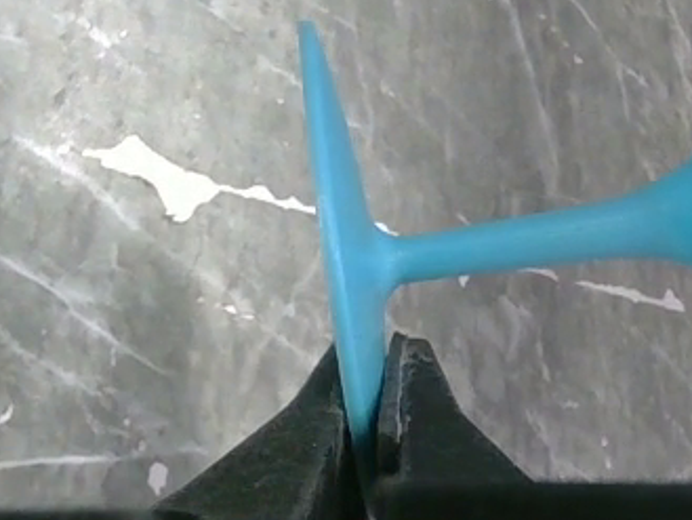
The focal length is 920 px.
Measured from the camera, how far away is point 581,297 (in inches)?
15.74

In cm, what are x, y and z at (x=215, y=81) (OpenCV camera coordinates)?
(-3.8, -5.3, 27.5)

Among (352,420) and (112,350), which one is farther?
(112,350)

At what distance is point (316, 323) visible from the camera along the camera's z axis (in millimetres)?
297

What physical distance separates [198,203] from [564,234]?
15.3 centimetres

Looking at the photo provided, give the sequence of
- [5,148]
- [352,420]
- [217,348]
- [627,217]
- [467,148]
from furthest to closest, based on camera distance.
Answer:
[467,148] > [217,348] > [5,148] > [627,217] > [352,420]

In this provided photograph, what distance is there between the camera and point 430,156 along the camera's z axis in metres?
0.336

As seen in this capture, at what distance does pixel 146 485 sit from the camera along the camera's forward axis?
0.833ft

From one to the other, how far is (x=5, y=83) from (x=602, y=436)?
29.2 centimetres

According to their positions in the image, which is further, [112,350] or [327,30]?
[327,30]

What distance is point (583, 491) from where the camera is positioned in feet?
0.112

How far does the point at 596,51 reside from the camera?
41.7cm

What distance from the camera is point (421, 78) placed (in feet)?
1.101

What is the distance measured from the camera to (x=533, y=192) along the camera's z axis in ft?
1.243

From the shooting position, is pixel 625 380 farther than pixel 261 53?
Yes

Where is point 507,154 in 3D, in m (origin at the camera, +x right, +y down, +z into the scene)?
(0.066, -0.043, 0.368)

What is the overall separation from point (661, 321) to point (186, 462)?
10.81 inches

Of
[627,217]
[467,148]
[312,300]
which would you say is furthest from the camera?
[467,148]

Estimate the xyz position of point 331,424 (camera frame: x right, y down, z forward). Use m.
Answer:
(-0.001, 0.019, 0.107)

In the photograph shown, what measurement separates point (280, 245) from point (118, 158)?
5.9 cm

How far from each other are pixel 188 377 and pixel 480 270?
14.5 centimetres

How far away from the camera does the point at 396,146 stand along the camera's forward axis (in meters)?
0.325

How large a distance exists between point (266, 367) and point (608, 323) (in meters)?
0.196
